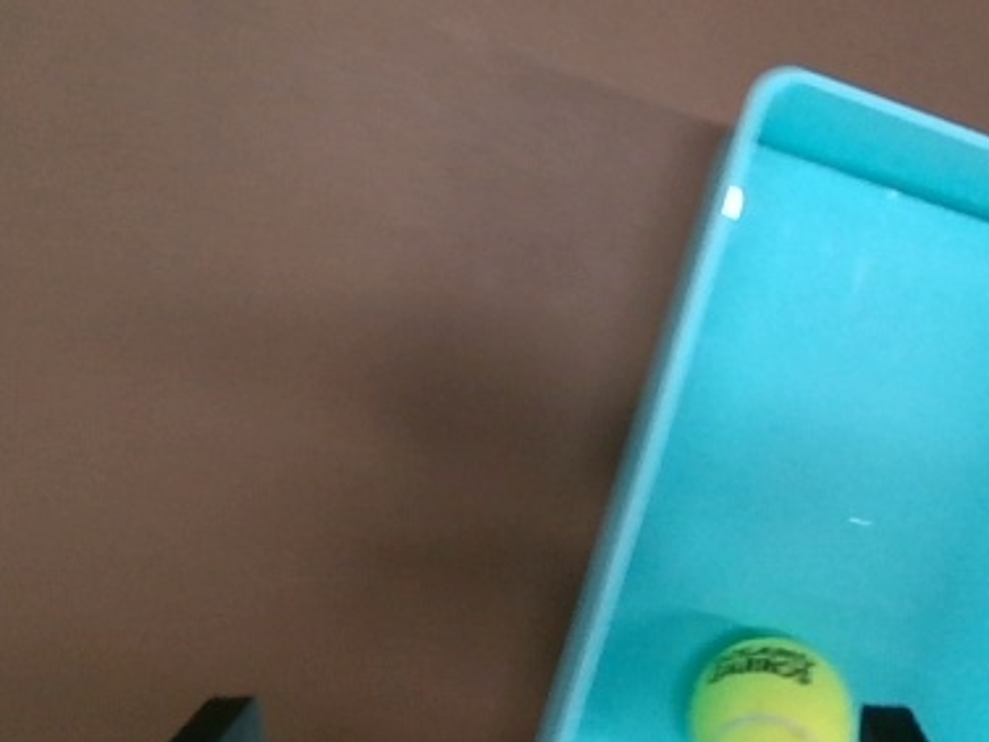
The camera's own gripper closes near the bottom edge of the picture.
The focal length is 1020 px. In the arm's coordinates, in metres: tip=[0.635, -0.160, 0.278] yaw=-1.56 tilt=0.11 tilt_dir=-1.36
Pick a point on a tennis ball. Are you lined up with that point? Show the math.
Tennis ball: at (772, 722)
Spot straight below the gripper: (535, 439)
Gap right in the picture ≈ 0.088 m
Gap up in the picture ≈ -0.105 m
Picture right, in the arm's axes = (cos(yaw), sin(yaw)) = (cos(-1.56), sin(-1.56)) = (0.011, -1.000)
Picture up, in the arm's axes = (-sin(yaw), cos(yaw)) = (1.000, 0.011)
Move = gap right × picture right + gap up × picture up = 0.088 × (0.011, -1.000) + (-0.105) × (1.000, 0.011) = (-0.104, -0.089) m
New position = tip + move = (0.635, -0.160) + (-0.104, -0.089) = (0.531, -0.249) m
Length of the move = √((-0.104)² + (-0.089)²) = 0.137 m
Lined up (within 0.02 m)? 0.137 ≥ 0.02, so no
